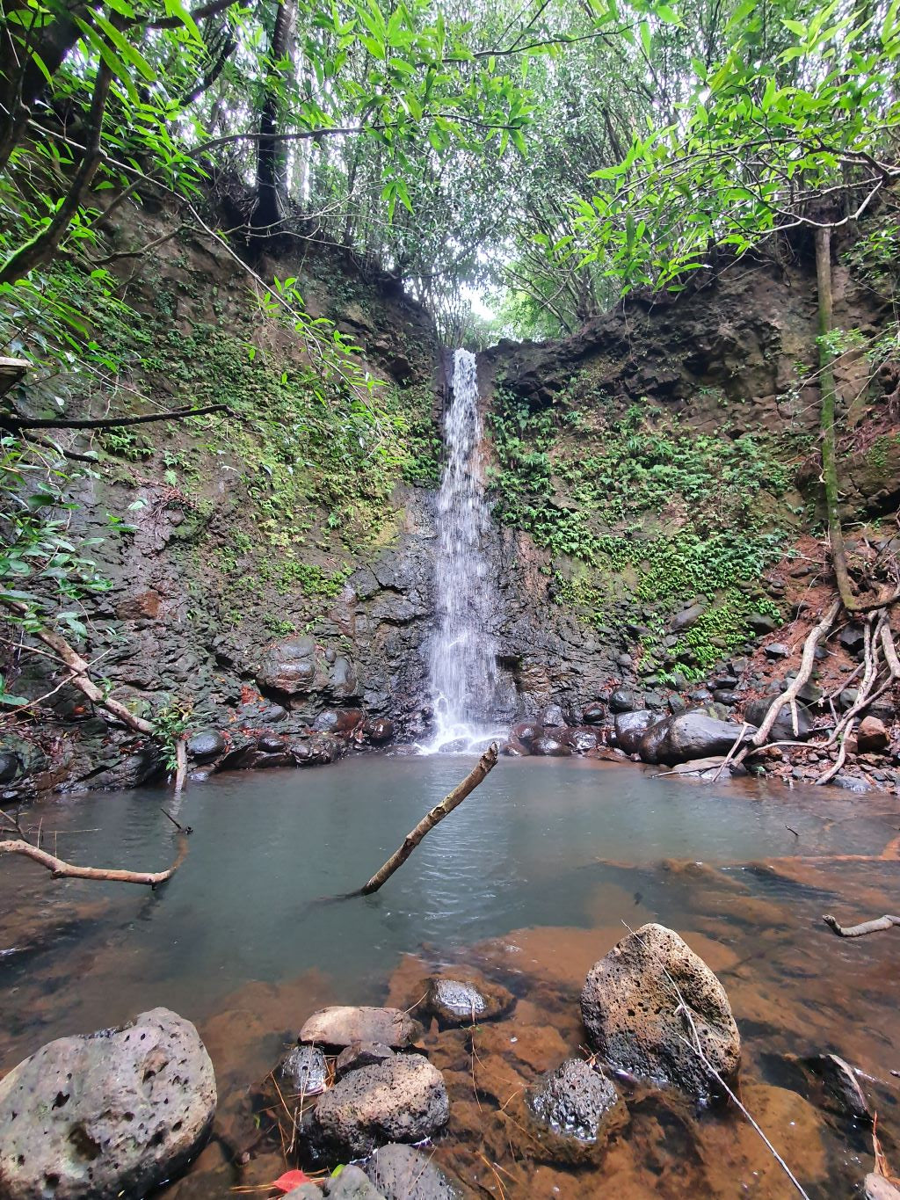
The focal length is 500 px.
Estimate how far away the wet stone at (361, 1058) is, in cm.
176.1
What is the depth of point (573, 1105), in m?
1.680
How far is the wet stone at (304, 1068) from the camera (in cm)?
177.0
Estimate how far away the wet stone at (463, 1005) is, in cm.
215.6
